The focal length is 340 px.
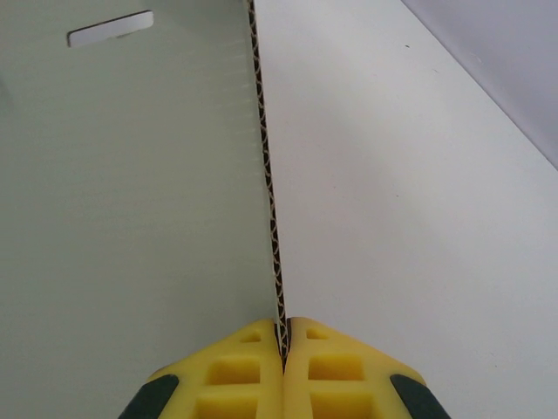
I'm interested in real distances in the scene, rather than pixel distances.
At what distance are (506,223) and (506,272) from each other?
0.050 m

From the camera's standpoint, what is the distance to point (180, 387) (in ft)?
0.198

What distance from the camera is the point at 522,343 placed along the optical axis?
269 millimetres

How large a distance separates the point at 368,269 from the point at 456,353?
8.9 centimetres

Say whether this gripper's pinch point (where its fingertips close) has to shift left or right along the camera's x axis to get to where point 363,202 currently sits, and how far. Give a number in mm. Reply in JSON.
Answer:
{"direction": "right", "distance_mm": 68}

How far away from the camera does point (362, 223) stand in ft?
0.915

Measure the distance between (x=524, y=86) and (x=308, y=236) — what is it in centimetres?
31.9

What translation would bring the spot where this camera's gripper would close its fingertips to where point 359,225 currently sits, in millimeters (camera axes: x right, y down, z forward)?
(63, -22, 183)

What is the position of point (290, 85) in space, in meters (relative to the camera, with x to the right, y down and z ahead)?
(0.009, -0.116, 0.321)

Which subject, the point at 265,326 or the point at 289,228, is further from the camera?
the point at 289,228

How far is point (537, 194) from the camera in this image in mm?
343

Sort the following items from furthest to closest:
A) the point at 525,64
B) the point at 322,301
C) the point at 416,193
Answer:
the point at 525,64, the point at 416,193, the point at 322,301

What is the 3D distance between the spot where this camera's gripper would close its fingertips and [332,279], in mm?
165

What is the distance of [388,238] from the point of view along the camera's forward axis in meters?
0.279

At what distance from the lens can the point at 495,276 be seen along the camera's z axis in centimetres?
28.9

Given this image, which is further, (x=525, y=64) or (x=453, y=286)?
(x=525, y=64)

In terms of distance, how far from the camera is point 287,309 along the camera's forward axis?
236mm

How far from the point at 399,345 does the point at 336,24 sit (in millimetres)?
330

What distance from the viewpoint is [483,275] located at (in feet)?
0.940

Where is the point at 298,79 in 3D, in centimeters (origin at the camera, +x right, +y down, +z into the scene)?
(1.7, -12.4, 32.7)

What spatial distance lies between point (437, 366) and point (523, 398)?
72 millimetres

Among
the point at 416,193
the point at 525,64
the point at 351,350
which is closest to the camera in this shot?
the point at 351,350

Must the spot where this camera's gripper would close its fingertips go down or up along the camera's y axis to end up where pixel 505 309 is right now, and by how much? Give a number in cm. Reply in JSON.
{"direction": "down", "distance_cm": 4.7}

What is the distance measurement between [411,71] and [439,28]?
0.100m

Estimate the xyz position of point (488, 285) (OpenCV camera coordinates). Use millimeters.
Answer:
(175, 65, 284)

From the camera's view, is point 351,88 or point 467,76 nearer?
point 351,88

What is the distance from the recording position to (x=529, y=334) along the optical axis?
0.274 m
